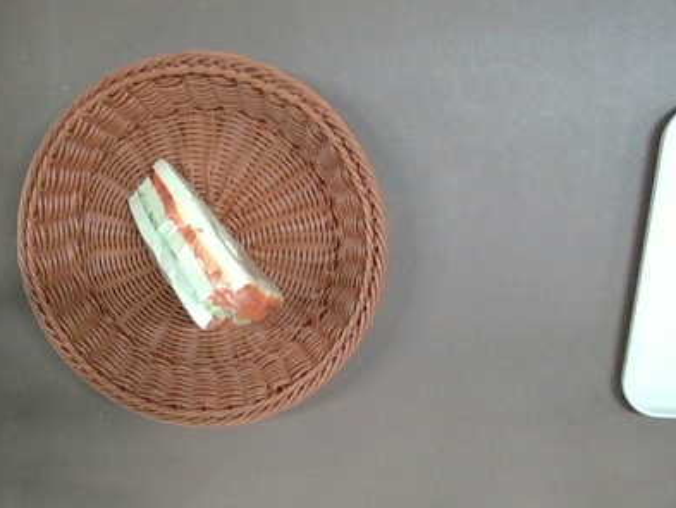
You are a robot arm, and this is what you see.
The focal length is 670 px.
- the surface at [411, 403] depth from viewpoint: 59.4 cm
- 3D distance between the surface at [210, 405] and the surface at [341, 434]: 12.7 cm
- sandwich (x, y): [202, 248]
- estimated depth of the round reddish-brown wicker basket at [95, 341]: 54.5 cm
